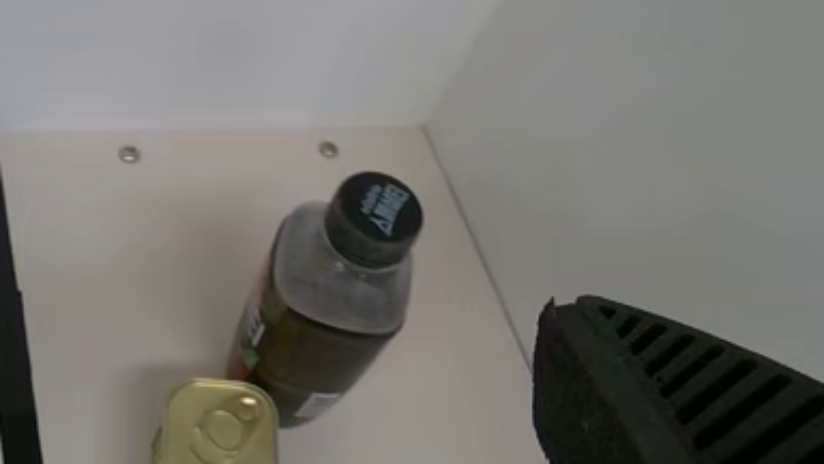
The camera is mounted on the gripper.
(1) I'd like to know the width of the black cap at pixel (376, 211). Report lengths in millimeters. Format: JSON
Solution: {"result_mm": 36}
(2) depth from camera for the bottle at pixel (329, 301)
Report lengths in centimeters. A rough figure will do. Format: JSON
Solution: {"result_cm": 37}
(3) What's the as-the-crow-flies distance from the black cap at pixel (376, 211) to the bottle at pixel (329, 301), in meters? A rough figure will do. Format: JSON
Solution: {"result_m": 0.05}
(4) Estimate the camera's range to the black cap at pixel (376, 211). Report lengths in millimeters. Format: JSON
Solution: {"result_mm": 350}
